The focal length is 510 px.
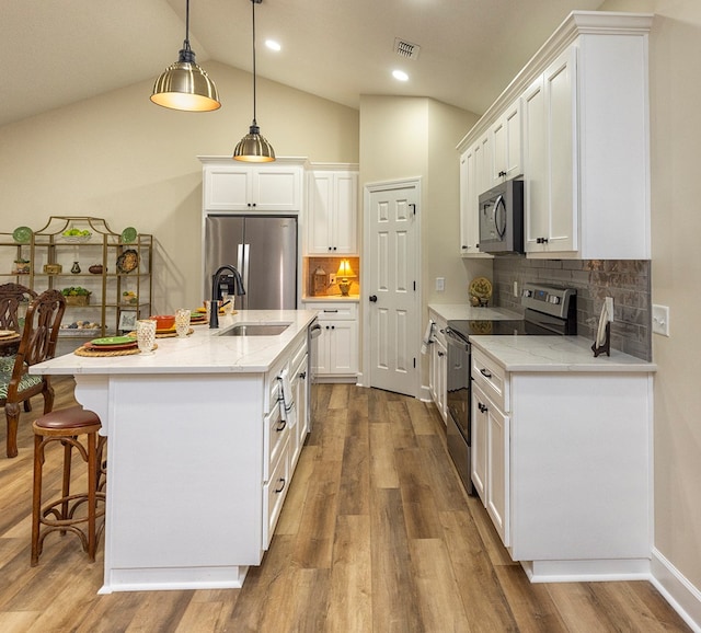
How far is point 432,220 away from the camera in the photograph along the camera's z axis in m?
4.96

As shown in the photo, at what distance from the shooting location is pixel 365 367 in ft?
18.2

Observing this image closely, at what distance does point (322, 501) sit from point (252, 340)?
97 centimetres

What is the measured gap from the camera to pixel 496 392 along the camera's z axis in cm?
225

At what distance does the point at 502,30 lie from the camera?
3336 mm

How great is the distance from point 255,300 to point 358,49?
2.55 metres

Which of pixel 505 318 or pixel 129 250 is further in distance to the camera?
pixel 129 250

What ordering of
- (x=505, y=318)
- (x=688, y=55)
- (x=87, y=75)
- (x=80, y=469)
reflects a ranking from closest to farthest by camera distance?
(x=688, y=55) < (x=80, y=469) < (x=505, y=318) < (x=87, y=75)

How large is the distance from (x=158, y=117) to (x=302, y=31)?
2.56m

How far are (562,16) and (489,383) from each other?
2179 millimetres

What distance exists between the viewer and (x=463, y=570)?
83.6 inches

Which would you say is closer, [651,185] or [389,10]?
[651,185]

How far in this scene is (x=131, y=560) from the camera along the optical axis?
6.48ft

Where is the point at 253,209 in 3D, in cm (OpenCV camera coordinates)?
(-104, -115, 550)

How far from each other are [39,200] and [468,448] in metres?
5.85

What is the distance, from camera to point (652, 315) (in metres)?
2.07

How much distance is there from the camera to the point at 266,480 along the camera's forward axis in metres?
2.04

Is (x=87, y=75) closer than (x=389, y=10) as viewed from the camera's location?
No

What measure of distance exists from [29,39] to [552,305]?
16.5 ft

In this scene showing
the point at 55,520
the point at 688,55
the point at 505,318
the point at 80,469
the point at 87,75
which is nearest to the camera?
the point at 688,55

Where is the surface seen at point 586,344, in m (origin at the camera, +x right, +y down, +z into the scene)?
(1.17, 0.14, 2.54)

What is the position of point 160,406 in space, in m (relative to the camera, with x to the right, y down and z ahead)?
(-0.73, 0.35, 1.97)

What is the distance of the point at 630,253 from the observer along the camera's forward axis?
6.95 ft
